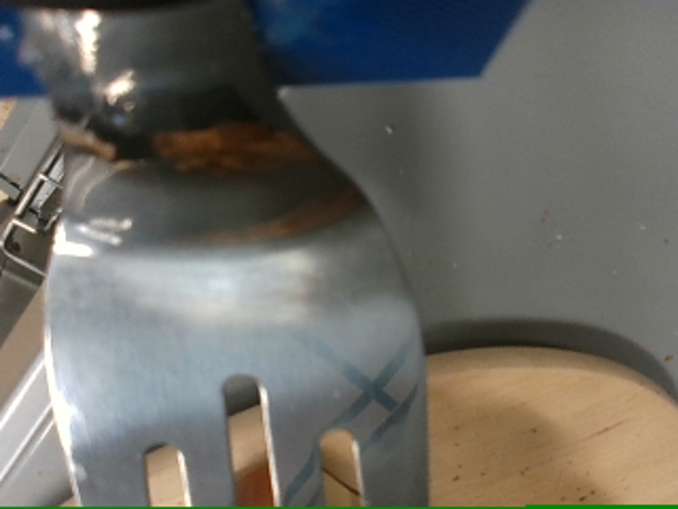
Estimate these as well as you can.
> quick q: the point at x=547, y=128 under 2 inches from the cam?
no
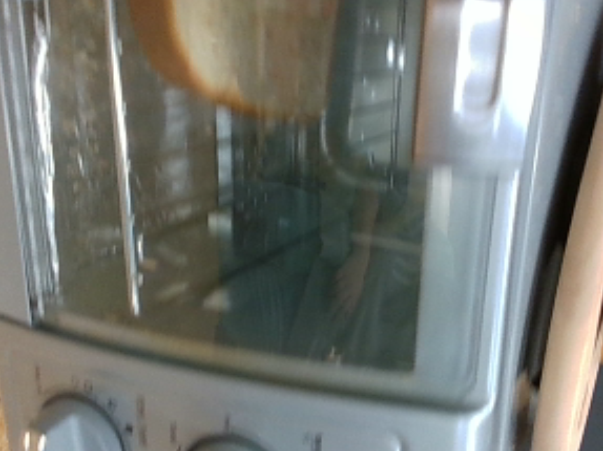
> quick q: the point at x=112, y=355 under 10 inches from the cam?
yes
